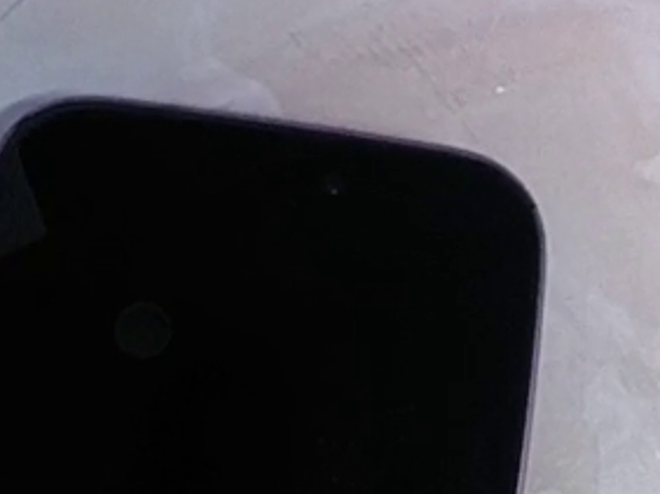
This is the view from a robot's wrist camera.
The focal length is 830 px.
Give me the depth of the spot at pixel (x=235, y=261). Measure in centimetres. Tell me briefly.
Roughly 10.2 centimeters from the viewpoint.
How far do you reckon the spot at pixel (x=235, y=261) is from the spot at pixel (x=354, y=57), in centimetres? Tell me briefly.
Looks like 3.6 centimeters.
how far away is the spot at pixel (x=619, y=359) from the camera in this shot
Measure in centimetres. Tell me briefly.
Around 11.5 centimeters.
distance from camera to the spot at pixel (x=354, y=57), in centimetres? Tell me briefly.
It's about 11.7 centimeters away.
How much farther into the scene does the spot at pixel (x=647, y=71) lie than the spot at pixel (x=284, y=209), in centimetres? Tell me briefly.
It's 2.2 centimeters deeper.
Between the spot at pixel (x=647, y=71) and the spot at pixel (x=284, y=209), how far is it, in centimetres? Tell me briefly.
About 6.6 centimeters.
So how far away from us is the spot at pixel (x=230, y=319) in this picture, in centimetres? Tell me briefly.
The spot at pixel (x=230, y=319) sits about 10.0 centimeters away.
